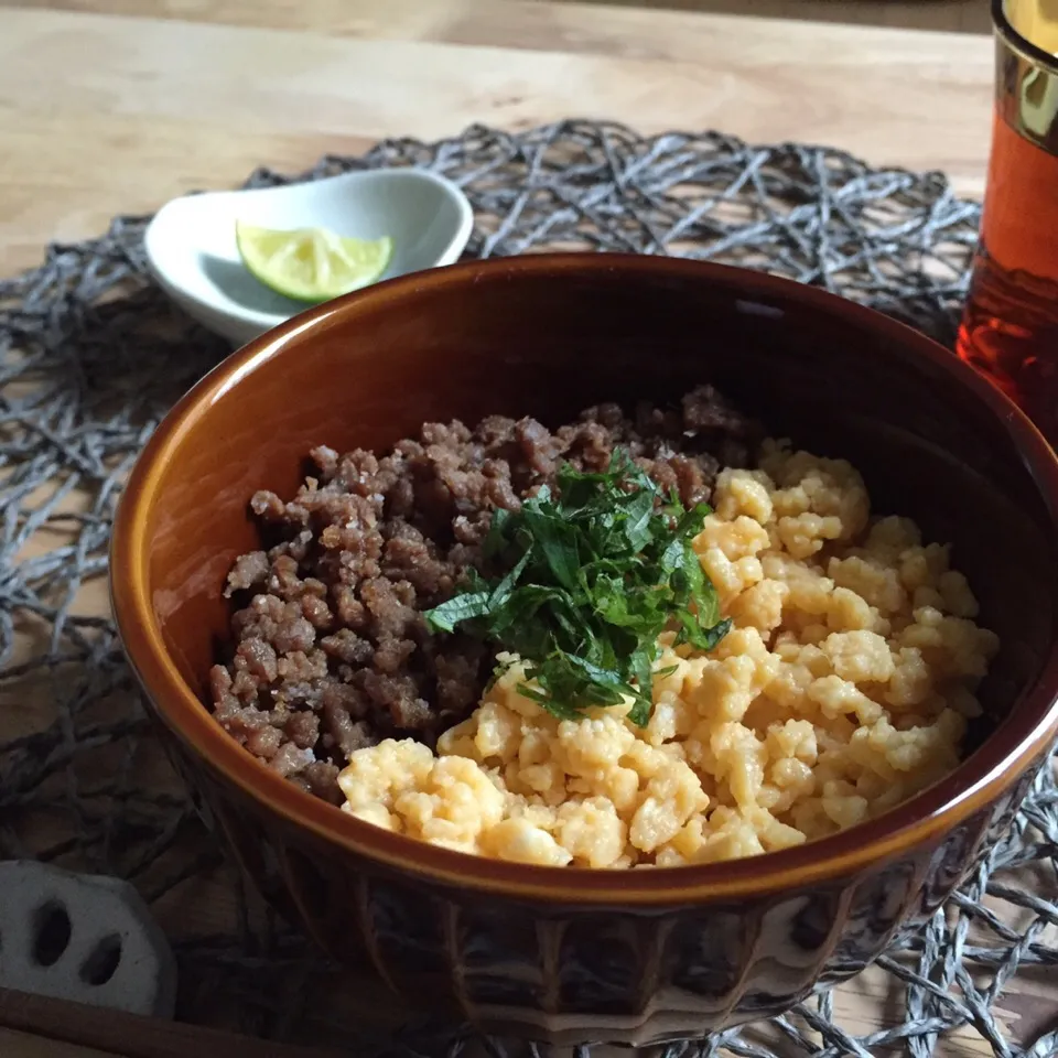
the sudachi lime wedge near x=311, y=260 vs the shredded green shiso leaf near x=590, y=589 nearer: shredded green shiso leaf
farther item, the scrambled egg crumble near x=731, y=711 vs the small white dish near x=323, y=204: small white dish
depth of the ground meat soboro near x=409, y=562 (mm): 329
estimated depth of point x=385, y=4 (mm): 547
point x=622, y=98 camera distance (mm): 497
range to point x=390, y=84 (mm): 506
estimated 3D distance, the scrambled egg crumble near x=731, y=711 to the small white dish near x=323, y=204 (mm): 194
